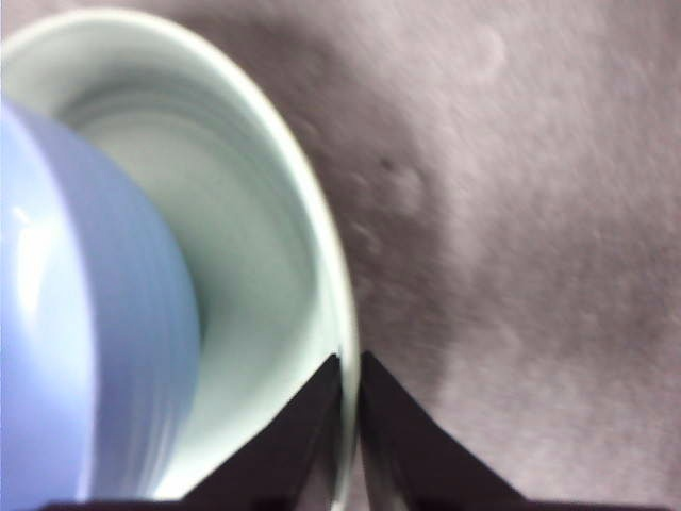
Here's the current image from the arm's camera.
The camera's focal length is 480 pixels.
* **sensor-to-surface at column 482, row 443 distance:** 5 inches
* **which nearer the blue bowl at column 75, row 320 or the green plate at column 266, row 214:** the green plate
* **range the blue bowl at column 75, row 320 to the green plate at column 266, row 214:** 3 inches
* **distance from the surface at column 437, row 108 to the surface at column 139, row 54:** 3 inches
